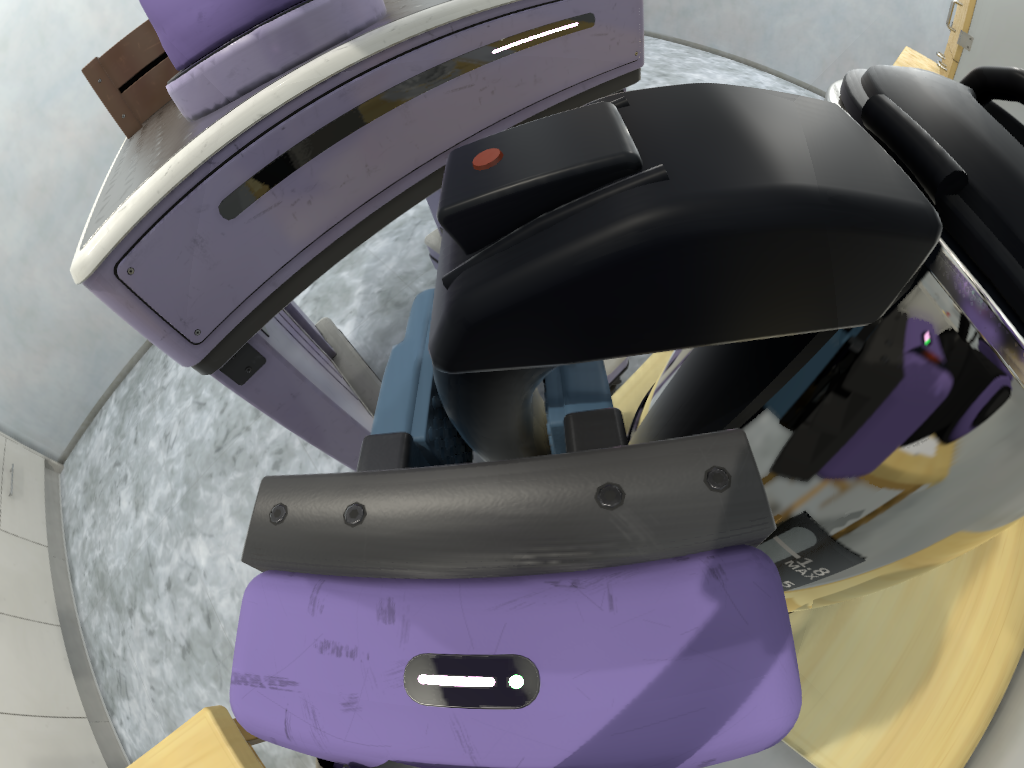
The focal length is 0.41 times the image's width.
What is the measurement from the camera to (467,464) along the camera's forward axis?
0.070 meters

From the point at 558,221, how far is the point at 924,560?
118 millimetres

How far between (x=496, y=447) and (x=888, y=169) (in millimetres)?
102

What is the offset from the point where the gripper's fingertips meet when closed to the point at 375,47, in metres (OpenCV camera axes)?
(-0.085, -0.199, 0.068)

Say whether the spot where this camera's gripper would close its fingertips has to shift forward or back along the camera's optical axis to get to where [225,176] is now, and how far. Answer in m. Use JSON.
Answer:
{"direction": "forward", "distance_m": 0.060}

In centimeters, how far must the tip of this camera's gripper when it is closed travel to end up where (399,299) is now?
132.3

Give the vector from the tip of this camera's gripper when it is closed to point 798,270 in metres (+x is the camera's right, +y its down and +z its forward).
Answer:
(0.039, 0.004, -0.087)

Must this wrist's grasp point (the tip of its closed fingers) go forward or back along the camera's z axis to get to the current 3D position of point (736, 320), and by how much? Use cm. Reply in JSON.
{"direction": "back", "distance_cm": 7.8}

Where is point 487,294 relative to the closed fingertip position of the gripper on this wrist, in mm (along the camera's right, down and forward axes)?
(0, 7, -79)

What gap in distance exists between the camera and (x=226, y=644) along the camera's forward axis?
0.886 metres

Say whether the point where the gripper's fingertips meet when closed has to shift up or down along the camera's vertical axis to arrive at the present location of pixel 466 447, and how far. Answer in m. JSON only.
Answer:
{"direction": "down", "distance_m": 0.036}

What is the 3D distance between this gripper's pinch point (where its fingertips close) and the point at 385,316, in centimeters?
130.0

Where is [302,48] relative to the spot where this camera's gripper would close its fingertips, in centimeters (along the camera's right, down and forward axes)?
(-13.2, -19.7, 5.3)

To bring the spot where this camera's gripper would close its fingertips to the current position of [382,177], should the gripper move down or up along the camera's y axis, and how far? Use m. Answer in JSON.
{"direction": "up", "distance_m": 0.134}

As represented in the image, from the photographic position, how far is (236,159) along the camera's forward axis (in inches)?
7.42

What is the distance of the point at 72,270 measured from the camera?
0.148 meters

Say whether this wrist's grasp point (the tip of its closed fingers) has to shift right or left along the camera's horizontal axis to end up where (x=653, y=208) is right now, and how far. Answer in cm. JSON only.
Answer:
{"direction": "right", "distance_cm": 1.8}

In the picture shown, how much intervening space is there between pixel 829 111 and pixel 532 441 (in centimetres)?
10.3

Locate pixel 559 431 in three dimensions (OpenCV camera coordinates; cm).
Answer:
(0.9, 0.9, 8.3)

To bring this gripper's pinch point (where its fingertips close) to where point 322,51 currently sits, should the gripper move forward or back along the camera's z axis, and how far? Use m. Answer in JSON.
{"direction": "forward", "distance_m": 0.064}
